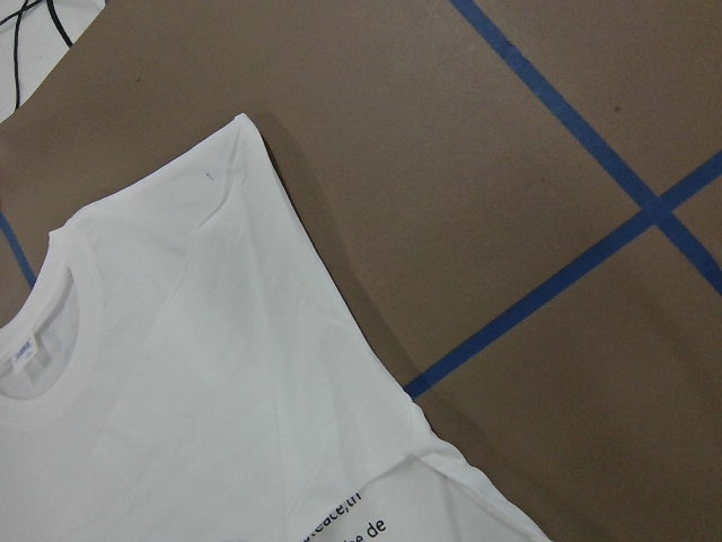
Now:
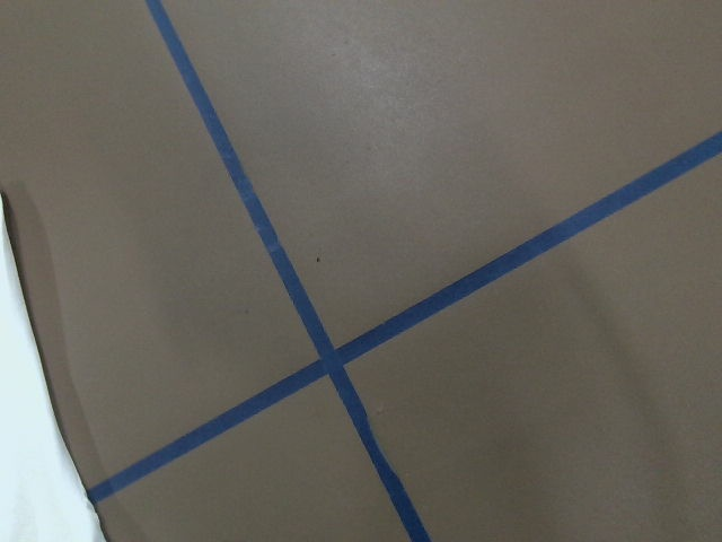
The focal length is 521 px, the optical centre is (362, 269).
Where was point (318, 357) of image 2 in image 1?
[639, 209]
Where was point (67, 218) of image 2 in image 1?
[323, 133]
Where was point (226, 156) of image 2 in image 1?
[484, 30]
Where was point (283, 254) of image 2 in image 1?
[573, 112]
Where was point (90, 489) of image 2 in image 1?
[405, 386]
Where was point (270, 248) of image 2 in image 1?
[556, 110]
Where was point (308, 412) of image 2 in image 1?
[638, 267]
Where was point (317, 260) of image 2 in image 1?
[615, 109]
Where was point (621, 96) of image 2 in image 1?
out of view
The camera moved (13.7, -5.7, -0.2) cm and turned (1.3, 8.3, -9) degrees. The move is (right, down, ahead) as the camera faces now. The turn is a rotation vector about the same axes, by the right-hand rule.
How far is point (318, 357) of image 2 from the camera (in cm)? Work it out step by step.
Same point in image 1: (639, 209)
Lens distortion: small
Without the rotation = (639, 209) rotated by (-1.3, -8.3, 9) degrees = (553, 260)
Disparity in x = 553 - 318 = 235 px
Pixels from centre = 553 - 362 = 191 px
Depth = (focal length · move right - pixels from centre · move ahead) / disparity = (521 · 13.7 - 191 · (-0.2)) / 235 = (7137.7 - (-38.2)) / 235 = 7175.9 / 235 = 30.5 cm
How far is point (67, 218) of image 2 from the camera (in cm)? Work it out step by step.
Same point in image 1: (323, 133)
Lens distortion: small
Without the rotation = (323, 133) rotated by (-1.3, -8.3, 9) degrees = (268, 133)
Disparity in x = 268 - 67 = 201 px
Pixels from centre = 268 - 362 = -94 px
Depth = (focal length · move right - pixels from centre · move ahead) / disparity = (521 · 13.7 - (-94) · (-0.2)) / 201 = (7137.7 - 18.8) / 201 = 7118.9 / 201 = 35.4 cm
